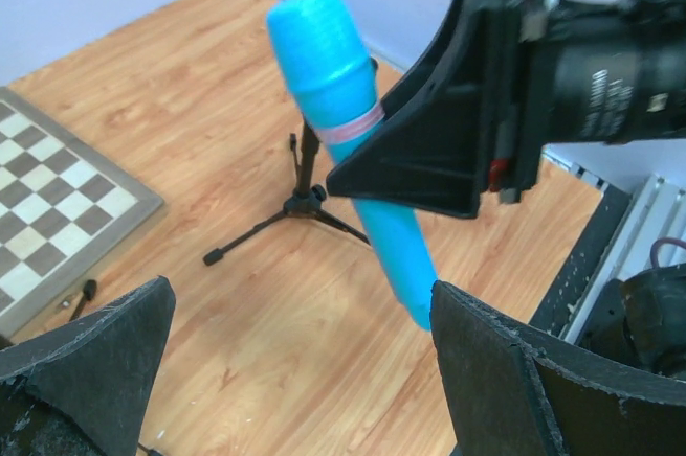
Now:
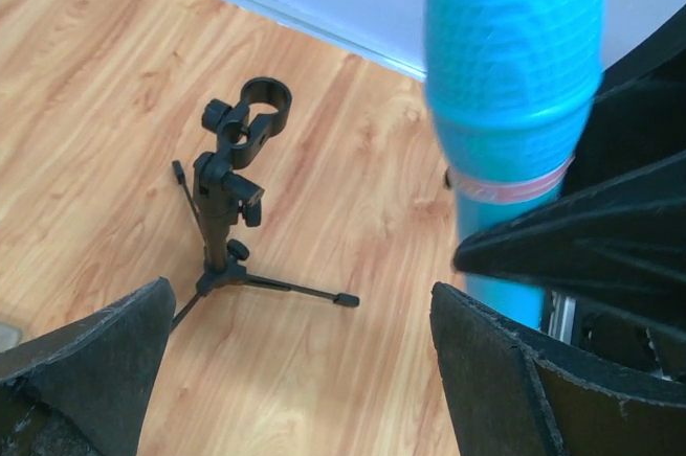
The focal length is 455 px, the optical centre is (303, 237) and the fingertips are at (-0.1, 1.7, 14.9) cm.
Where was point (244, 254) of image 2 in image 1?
[322, 196]
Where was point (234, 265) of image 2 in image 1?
[313, 198]
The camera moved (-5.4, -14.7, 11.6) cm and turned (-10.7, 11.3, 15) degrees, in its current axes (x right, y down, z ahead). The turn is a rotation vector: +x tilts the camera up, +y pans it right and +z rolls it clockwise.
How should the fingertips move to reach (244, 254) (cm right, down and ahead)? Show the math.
In image 1: (322, 196)
Lens distortion: small
Without the rotation = (322, 196) rotated by (10.7, -11.3, -15) degrees = (208, 116)
Shift in y = 116 − 254 = -138 px
Pixels from centre = 116 − 237 = -121 px
Depth = (focal length × move down − pixels from centre × move ahead) ÷ shift = (455 × (-14.7) − (-121) × 11.6) ÷ (-138) = (-6688.5 − (-1403.6)) ÷ (-138) = -5284.9 ÷ (-138) = 38.3 cm
Right of the camera = (x − centre x) × depth ÷ focal length = (244 − 303) × 38.3 ÷ 455 = -5.0 cm
Down from the camera = (y − centre y) × depth ÷ focal length = (254 − 237) × 38.3 ÷ 455 = 1.4 cm
Offset = (right, down, depth) − fingertips = (-5.0, 1.4, 38.3) − (-0.1, 1.7, 14.9) = (-4.9, -0.3, 23.4) cm
Between the fingers? no
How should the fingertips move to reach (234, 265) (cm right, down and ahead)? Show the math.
In image 1: (313, 198)
Lens distortion: small
Without the rotation = (313, 198) rotated by (10.7, -11.3, -15) degrees = (199, 120)
Shift in y = 120 − 265 = -145 px
Pixels from centre = 120 − 237 = -117 px
Depth = (focal length × move down − pixels from centre × move ahead) ÷ shift = (455 × (-14.7) − (-117) × 11.6) ÷ (-145) = (-6688.5 − (-1357.2)) ÷ (-145) = -5331.3 ÷ (-145) = 36.8 cm
Right of the camera = (x − centre x) × depth ÷ focal length = (234 − 303) × 36.8 ÷ 455 = -5.6 cm
Down from the camera = (y − centre y) × depth ÷ focal length = (265 − 237) × 36.8 ÷ 455 = 2.3 cm
Offset = (right, down, depth) − fingertips = (-5.6, 2.3, 36.8) − (-0.1, 1.7, 14.9) = (-5.5, 0.6, 21.9) cm
Between the fingers? no
